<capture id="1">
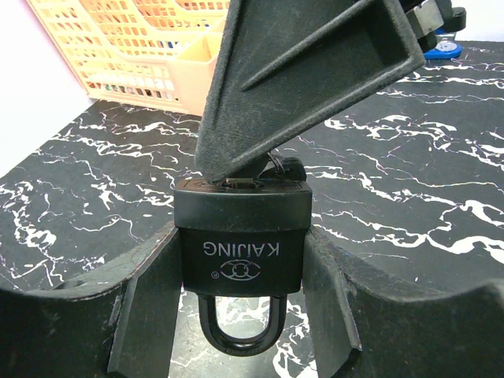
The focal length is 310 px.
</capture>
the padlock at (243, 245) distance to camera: 0.122 m
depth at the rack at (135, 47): 0.543 m
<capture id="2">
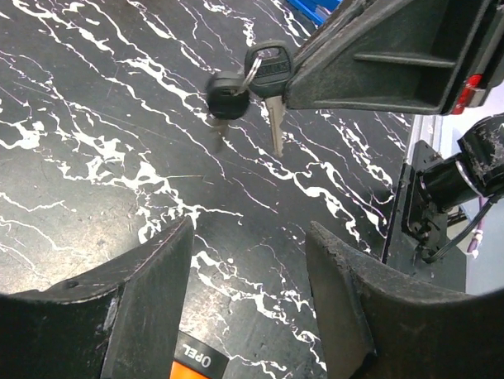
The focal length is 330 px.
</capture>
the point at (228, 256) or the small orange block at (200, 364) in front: The small orange block at (200, 364)
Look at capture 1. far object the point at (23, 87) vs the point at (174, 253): The point at (23, 87)
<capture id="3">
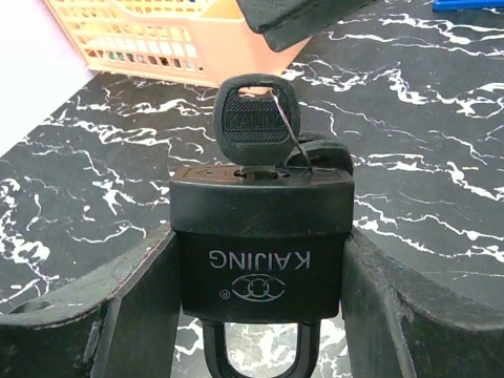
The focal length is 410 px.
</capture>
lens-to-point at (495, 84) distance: 0.369 m
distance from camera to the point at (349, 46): 0.474 m
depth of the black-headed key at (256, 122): 0.119 m
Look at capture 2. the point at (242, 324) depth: 0.242 m
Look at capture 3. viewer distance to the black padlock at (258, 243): 0.121 m
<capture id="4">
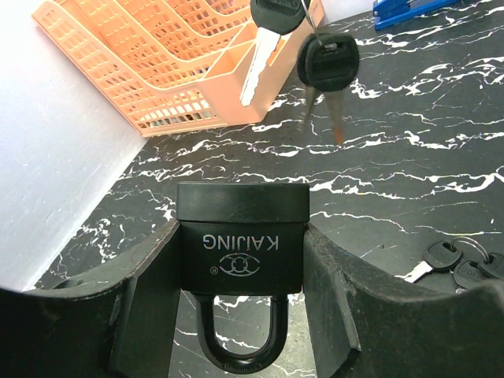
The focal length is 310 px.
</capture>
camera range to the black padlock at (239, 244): 0.124 m
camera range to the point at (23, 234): 0.488 m
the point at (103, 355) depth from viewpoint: 0.065 m
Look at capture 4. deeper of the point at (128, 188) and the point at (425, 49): The point at (128, 188)
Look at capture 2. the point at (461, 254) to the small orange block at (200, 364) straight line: 0.397 m
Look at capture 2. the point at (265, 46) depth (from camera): 0.137 m
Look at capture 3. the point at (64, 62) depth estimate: 0.583 m
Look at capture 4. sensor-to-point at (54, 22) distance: 0.489 m
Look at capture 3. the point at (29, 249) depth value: 0.391 m
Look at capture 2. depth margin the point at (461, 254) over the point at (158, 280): 0.337 m
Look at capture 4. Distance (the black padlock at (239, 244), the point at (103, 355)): 0.067 m
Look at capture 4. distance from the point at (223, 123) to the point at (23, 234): 0.367 m
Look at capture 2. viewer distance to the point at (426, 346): 0.052 m
